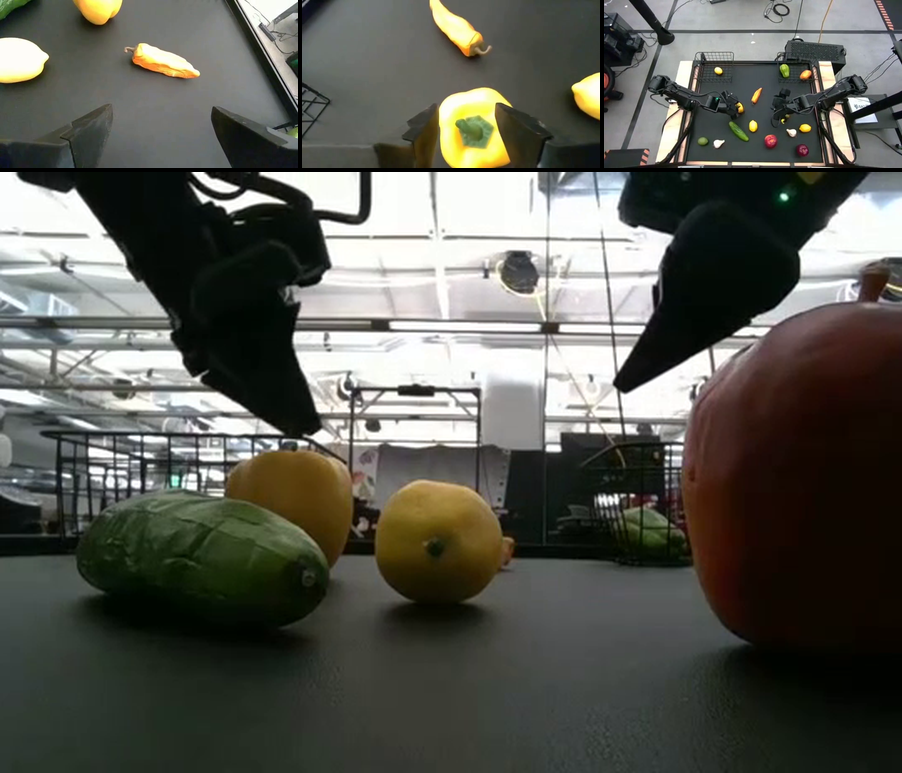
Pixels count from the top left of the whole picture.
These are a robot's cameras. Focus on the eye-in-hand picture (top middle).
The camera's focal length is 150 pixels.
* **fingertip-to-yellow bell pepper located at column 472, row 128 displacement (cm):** right by 0.6, down by 1.8 and forward by 0.5
